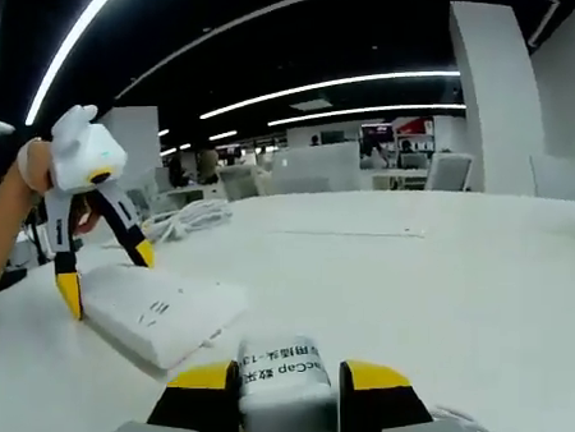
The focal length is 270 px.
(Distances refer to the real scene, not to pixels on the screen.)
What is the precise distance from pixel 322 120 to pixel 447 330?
5.331 meters

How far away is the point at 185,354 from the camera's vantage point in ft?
0.484

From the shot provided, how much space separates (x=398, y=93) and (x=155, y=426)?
17.760ft

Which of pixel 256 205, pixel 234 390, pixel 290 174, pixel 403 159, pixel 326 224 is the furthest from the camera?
pixel 403 159

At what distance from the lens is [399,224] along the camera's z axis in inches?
16.87

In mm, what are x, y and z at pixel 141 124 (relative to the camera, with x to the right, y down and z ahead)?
(-2418, -1599, 3875)

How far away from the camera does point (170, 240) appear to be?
1.668 ft

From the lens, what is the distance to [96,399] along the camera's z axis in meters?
0.102

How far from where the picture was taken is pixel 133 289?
0.647ft

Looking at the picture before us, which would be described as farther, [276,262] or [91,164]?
[276,262]

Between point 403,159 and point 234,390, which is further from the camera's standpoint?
point 403,159

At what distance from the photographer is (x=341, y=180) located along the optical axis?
1.154 metres

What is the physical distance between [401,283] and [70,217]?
1.115 ft

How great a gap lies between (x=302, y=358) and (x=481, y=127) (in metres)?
2.544

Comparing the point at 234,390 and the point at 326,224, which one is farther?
the point at 326,224

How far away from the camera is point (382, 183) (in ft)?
7.836

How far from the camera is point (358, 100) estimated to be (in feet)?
15.673

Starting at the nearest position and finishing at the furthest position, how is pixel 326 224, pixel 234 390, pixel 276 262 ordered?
1. pixel 234 390
2. pixel 276 262
3. pixel 326 224

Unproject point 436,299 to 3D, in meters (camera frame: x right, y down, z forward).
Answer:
(0.119, 0.063, 0.184)

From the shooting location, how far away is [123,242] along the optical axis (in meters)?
0.278

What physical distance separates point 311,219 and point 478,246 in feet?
1.099

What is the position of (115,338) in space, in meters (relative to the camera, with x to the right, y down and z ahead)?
(-0.142, 0.095, 0.172)

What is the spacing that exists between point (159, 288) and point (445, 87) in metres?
5.425
